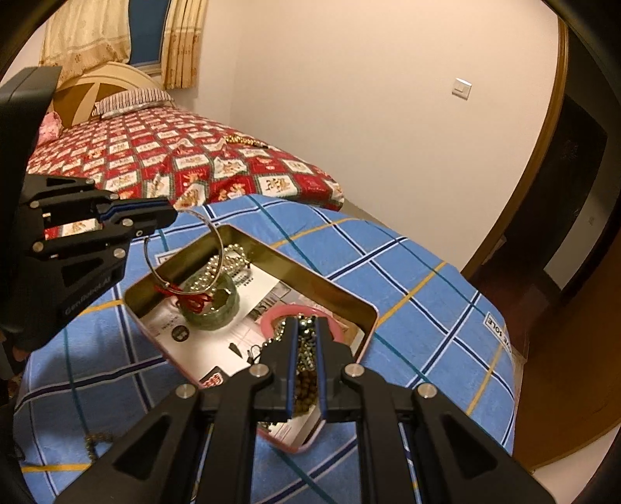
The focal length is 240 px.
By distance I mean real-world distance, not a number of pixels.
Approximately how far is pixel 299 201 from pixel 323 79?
126.9cm

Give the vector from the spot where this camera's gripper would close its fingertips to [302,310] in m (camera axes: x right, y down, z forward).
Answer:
(-0.002, 0.011, 0.112)

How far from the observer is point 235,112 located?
74.76 inches

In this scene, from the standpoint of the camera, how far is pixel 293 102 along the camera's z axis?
1.42 m

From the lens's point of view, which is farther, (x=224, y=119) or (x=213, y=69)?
(x=224, y=119)

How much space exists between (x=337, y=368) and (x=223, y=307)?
16.3 centimetres

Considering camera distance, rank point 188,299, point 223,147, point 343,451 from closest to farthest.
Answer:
point 343,451 < point 188,299 < point 223,147

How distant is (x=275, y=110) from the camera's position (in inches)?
61.88

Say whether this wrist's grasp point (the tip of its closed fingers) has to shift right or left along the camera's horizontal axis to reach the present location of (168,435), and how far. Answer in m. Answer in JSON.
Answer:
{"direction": "left", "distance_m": 0.037}

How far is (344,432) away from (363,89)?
1.49 m

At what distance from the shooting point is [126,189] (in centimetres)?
34.5

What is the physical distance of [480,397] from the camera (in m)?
0.18

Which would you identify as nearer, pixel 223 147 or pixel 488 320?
pixel 488 320

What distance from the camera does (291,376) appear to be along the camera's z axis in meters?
0.08

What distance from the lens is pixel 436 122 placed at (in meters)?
0.89

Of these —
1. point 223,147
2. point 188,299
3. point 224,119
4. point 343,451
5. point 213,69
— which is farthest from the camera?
point 224,119

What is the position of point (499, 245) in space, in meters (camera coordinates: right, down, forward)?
(1.547, -0.147, 1.401)

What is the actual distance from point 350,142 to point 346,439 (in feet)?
4.80

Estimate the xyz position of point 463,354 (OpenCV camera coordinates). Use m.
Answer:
(0.197, 0.111, 0.229)

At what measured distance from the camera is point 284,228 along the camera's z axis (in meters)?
0.33

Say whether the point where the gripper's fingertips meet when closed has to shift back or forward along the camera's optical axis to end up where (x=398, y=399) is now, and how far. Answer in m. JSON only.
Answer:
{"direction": "back", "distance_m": 0.065}

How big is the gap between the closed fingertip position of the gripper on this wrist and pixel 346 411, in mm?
69

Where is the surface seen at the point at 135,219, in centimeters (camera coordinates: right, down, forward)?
(-11.3, -3.0, 12.9)

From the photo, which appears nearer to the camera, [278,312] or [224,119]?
[278,312]

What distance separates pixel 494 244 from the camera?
3.063ft

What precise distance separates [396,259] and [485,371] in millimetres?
208

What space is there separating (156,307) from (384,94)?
1387mm
